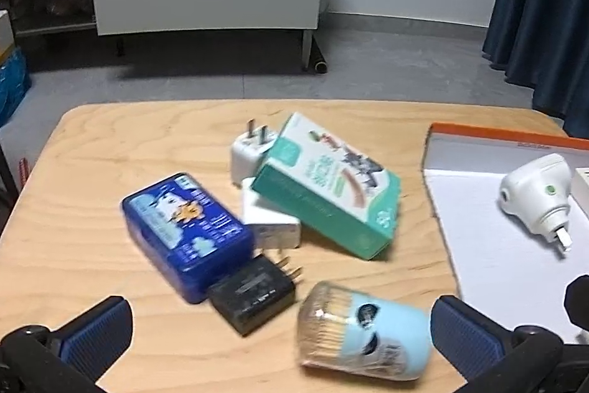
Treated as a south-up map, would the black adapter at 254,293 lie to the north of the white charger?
yes
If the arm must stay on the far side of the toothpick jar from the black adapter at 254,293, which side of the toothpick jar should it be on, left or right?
right
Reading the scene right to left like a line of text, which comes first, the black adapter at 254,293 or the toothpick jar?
the toothpick jar
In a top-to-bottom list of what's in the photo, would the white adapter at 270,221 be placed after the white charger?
yes
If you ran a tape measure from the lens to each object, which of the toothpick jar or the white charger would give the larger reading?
the white charger
